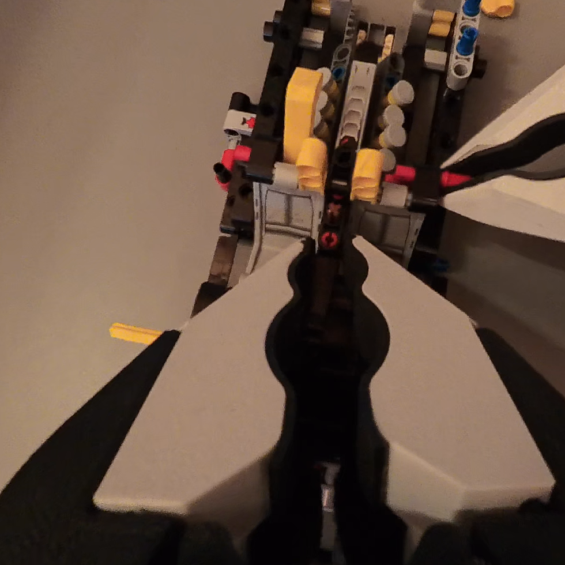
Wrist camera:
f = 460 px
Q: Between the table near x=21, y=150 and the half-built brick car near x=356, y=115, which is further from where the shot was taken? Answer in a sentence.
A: Of the pair the half-built brick car near x=356, y=115 and the table near x=21, y=150, the one farther out is the table.
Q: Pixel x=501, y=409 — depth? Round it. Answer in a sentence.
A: The distance from the camera to pixel x=501, y=409 is 7 cm.
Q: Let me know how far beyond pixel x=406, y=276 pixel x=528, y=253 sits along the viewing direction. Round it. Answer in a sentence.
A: In this image, pixel x=528, y=253 is behind pixel x=406, y=276 by roughly 6 cm.
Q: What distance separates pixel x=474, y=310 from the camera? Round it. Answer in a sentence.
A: Pixel x=474, y=310 sits 17 cm from the camera.
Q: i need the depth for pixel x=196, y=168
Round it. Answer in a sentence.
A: Looking through the camera, pixel x=196, y=168 is about 20 cm away.
